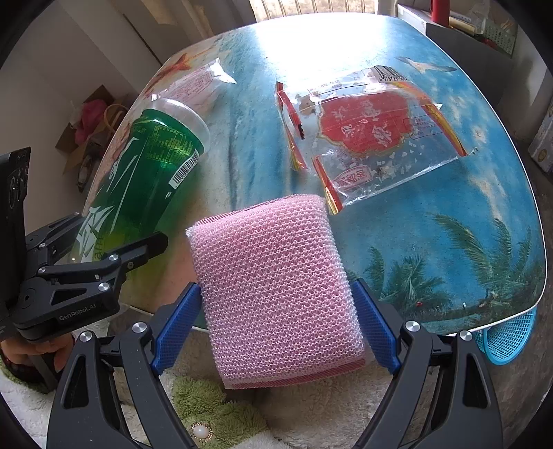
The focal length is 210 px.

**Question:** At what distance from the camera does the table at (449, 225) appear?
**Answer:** 4.4 in

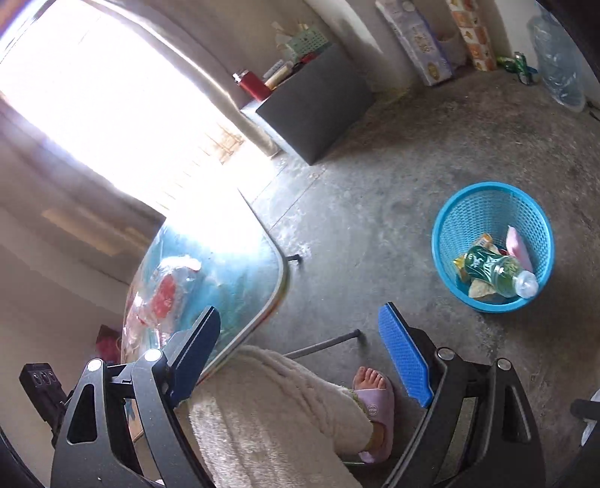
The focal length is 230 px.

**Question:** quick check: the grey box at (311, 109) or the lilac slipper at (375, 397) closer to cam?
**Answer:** the lilac slipper

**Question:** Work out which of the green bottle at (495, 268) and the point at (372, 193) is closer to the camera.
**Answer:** the green bottle at (495, 268)

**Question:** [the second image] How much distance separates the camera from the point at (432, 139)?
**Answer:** 27.4 in

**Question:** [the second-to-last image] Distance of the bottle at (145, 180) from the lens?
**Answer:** 4.9 in

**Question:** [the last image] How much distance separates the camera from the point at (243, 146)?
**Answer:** 79.4 in

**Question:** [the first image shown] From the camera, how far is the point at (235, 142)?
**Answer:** 7.1 in

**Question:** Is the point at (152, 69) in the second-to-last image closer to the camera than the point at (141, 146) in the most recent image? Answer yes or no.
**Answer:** yes

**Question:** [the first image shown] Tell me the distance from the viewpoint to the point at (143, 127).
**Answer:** 4.6 in

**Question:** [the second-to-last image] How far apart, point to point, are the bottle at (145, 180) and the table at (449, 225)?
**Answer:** 8.4 in

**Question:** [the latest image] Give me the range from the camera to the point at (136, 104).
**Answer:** 36.0 in

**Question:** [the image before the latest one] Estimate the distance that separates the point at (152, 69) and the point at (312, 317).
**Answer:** 55.2 in

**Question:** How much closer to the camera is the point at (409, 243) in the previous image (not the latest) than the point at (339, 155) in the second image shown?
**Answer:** 34.8 in

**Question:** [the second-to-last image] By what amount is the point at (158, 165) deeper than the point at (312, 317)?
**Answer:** 1.4 in

